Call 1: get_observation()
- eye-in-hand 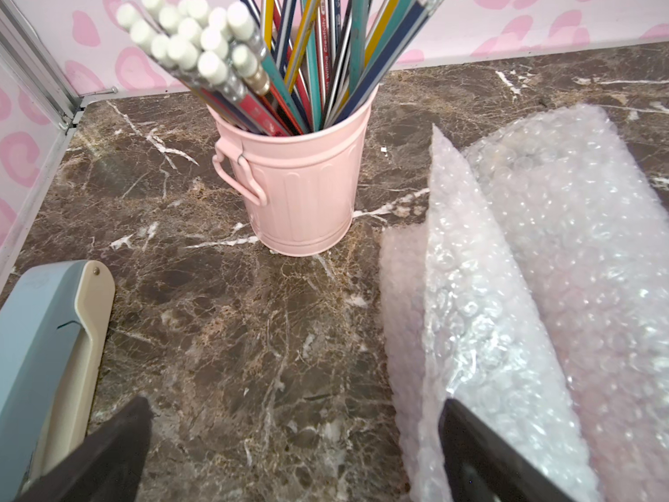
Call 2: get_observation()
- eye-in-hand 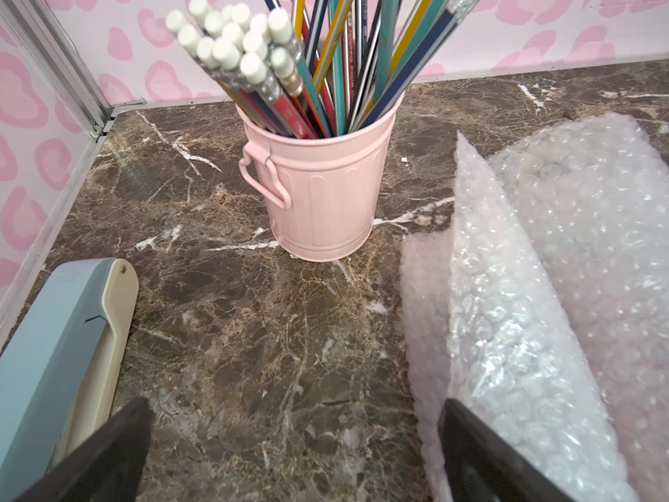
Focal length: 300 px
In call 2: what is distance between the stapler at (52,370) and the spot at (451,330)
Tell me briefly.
About 21.1 centimeters.
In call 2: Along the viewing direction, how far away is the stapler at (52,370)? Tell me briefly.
Depth: 14.4 centimeters.
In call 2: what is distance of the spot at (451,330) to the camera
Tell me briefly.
Maybe 15.4 centimeters.
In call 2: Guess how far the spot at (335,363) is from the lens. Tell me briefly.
Somewhere near 20.5 centimeters.
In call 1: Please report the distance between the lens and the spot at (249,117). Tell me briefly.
Maybe 11.6 centimeters.
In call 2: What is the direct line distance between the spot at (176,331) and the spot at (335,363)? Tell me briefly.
Somewhere around 11.9 centimeters.
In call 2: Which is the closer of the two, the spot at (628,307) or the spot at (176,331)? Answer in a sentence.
The spot at (628,307) is the nearer one.
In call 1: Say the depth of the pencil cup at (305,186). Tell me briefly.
17.0 centimeters, roughly.
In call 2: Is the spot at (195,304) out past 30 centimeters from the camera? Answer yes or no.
no
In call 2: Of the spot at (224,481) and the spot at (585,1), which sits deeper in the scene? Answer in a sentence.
That's the spot at (585,1).
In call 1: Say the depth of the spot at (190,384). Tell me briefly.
Roughly 19.1 centimeters.
